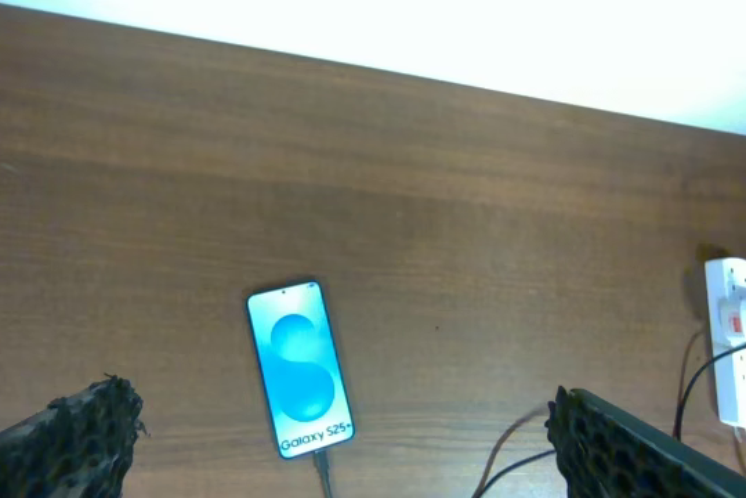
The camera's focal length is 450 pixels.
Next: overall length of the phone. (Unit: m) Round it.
0.16 meters
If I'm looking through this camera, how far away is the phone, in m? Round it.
0.43 meters
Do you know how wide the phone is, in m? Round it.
0.07 meters
